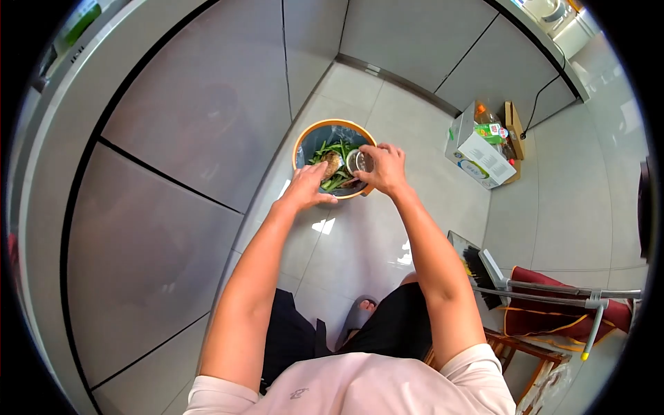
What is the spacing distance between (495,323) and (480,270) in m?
0.27

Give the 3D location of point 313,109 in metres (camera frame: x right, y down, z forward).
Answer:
(-0.080, -0.457, 0.896)

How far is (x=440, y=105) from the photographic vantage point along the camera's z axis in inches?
36.98

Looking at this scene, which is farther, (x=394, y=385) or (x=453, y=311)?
(x=453, y=311)

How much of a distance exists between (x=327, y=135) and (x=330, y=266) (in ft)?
1.57

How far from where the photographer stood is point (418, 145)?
0.94 m

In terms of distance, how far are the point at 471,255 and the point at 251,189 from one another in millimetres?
863

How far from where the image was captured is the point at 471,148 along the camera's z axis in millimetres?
783

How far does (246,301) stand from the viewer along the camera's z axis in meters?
0.29

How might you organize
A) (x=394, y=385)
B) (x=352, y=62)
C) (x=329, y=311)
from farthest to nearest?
(x=352, y=62)
(x=329, y=311)
(x=394, y=385)

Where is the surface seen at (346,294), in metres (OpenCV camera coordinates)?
(0.060, 0.330, 0.779)

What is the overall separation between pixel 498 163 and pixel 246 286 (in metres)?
1.09

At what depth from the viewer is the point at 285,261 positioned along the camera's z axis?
78.2 cm

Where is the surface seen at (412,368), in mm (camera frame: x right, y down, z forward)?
(128, 248, 243)

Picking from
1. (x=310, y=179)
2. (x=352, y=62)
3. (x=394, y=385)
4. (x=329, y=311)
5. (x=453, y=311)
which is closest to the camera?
(x=394, y=385)

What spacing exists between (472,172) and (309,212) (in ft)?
2.74

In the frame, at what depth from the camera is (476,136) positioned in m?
0.72

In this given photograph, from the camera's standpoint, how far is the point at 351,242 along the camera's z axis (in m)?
0.83

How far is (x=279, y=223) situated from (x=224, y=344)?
248mm

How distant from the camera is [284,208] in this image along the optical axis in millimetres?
436

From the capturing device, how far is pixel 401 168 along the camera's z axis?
48.7 centimetres

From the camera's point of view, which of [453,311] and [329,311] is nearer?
[453,311]
